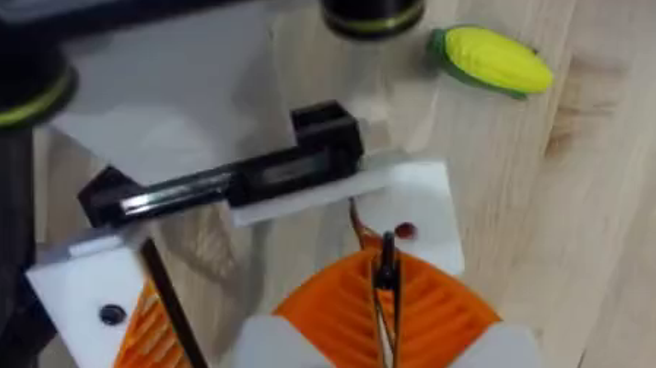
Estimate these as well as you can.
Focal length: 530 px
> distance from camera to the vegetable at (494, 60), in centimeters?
34.6 centimeters or so.
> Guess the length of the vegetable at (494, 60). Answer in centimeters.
Roughly 8.8 centimeters.
